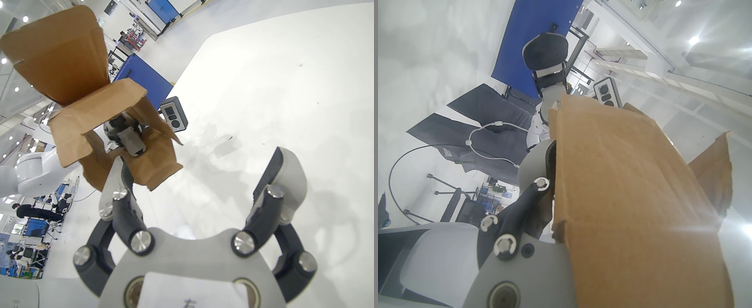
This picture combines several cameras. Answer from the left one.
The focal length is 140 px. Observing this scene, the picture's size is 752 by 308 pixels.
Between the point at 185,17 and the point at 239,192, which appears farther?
the point at 185,17

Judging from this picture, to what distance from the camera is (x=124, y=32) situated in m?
4.961

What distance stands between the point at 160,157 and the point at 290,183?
13.5 cm

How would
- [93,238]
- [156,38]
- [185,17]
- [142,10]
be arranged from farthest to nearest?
[156,38] → [142,10] → [185,17] → [93,238]

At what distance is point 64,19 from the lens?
4.01 inches

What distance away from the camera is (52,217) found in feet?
11.664

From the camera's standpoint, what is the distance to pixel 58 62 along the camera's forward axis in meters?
0.113

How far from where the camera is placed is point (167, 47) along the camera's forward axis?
3.899m

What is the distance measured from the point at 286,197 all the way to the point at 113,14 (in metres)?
7.250

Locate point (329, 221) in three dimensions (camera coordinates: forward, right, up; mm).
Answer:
(169, 176, -94)

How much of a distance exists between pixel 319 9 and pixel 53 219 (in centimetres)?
574.3

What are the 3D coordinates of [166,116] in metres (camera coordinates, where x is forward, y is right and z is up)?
(0.280, -0.047, 0.063)

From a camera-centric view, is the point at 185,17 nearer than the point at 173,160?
No

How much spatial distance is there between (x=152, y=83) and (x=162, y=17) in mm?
5141

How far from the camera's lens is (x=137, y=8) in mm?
4487

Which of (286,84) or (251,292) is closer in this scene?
(251,292)

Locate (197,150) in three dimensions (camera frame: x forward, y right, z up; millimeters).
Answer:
(383, 21, -6)

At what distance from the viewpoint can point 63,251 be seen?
110.27 inches

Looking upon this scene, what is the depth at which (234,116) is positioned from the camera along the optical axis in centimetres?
34.5

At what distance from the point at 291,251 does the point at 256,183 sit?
0.195 metres

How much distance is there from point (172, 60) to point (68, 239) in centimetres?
464.9

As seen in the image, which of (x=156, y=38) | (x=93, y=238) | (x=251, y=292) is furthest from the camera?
(x=156, y=38)

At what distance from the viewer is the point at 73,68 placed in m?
0.125
